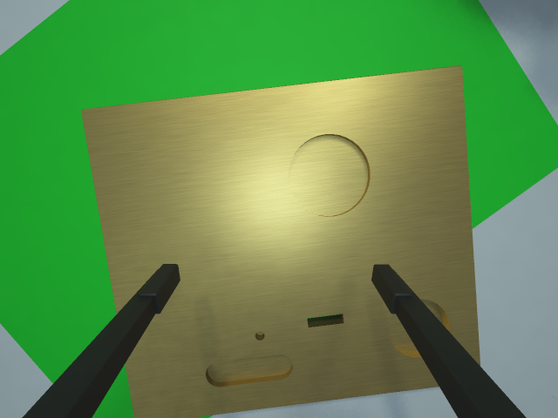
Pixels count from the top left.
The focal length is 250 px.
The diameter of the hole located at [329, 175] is 0.040 m.
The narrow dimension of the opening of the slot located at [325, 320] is 0.005 m.
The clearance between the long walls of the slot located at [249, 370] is 0.013 m.
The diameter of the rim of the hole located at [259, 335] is 0.005 m.
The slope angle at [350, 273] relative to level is 0 degrees.
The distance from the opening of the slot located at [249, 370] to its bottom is 0.003 m.
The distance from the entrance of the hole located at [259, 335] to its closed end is 0.005 m.
